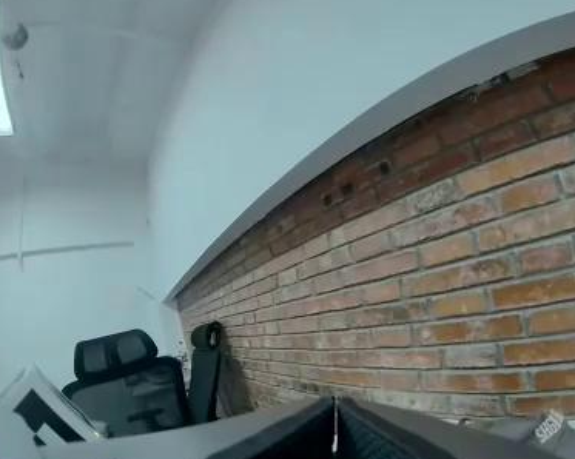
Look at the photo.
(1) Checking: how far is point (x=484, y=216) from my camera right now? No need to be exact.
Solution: 35 centimetres
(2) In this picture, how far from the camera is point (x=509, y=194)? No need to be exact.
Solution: 32 centimetres
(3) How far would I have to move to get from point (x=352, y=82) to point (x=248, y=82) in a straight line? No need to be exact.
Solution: 50 centimetres
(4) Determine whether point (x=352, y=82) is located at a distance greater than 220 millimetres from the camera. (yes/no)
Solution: yes
